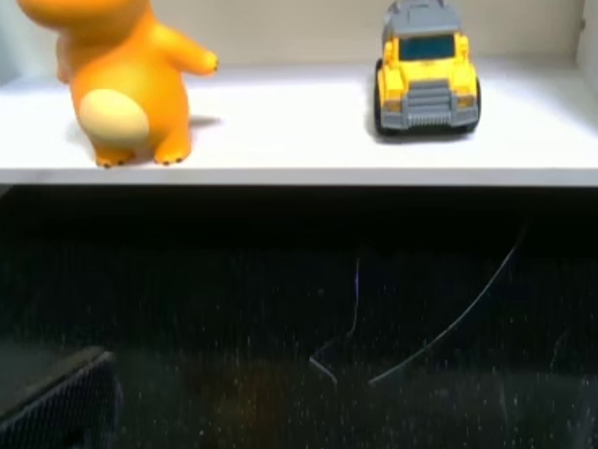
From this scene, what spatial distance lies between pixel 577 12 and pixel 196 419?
15.81 inches

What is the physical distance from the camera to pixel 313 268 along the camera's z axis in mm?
385

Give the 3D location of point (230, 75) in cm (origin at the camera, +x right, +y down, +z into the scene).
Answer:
(-5.8, -13.1, 46.7)

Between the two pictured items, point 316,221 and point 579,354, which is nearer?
point 579,354

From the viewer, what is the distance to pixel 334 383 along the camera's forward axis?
0.956 ft

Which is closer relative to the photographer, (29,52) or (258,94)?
(258,94)

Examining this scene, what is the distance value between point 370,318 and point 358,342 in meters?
0.021

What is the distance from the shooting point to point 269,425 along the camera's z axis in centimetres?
27.4

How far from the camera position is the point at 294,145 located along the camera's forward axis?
0.335 metres

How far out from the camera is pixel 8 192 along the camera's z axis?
1.837ft

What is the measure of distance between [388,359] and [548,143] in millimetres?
157

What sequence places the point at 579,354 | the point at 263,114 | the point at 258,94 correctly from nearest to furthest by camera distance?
the point at 579,354
the point at 263,114
the point at 258,94

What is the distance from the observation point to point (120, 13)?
283 mm

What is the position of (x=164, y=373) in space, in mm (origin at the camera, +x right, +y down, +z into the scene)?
(-78, 88, 316)

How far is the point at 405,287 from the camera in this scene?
13.90 inches

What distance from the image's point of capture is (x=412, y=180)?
0.300 metres

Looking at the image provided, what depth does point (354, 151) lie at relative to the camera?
31.8cm

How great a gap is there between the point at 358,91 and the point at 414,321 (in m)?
0.179

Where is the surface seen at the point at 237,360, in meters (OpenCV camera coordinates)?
(-0.036, 0.081, 0.317)

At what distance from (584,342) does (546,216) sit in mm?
139

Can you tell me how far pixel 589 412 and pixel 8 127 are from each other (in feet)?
1.456

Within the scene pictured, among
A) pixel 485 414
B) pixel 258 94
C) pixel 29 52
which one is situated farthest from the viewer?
pixel 29 52

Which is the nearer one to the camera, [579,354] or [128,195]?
[579,354]
